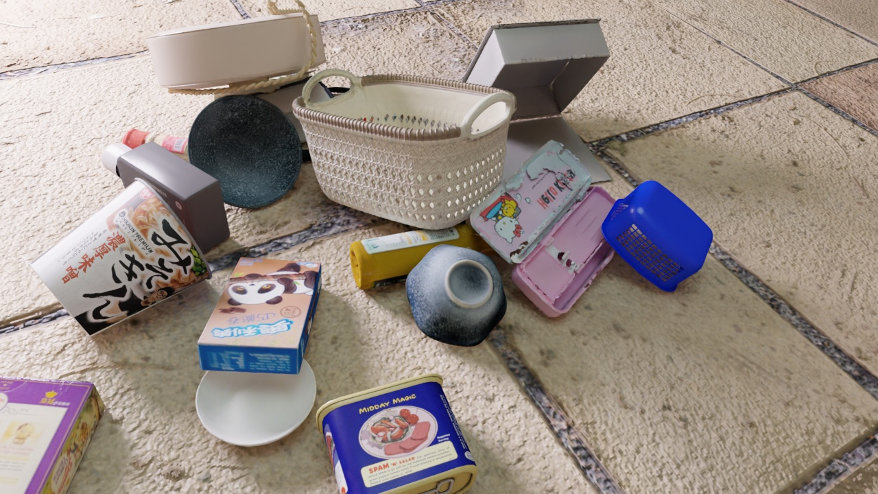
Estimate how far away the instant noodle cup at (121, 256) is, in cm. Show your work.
Opposite edges: (69, 313), (181, 222)
Actual size ~ 14.2 cm
Size in the image = sqrt((181 - 69)**2 + (313 - 222)**2) = 144 px
Focal length ~ 630 px
Distance = focal length * actual size / size in the image = 630 * 14.2 / 144 = 62.1 cm
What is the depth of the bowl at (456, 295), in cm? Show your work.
Opposite edges: (457, 246), (457, 346)
Actual size ~ 10.2 cm
Size in the image = 346 - 246 = 100 px
Distance = focal length * actual size / size in the image = 630 * 10.2 / 100 = 64.3 cm
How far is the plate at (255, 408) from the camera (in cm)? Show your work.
Opposite edges: (196, 410), (316, 395)
Actual size ~ 10.9 cm
Size in the image = sqrt((316 - 196)**2 + (410 - 395)**2) = 121 px
Distance = focal length * actual size / size in the image = 630 * 10.9 / 121 = 56.8 cm
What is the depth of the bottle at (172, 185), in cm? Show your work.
Opposite edges: (114, 143), (227, 239)
Actual size ~ 16.9 cm
Size in the image = sqrt((227 - 114)**2 + (239 - 143)**2) = 148 px
Distance = focal length * actual size / size in the image = 630 * 16.9 / 148 = 71.9 cm
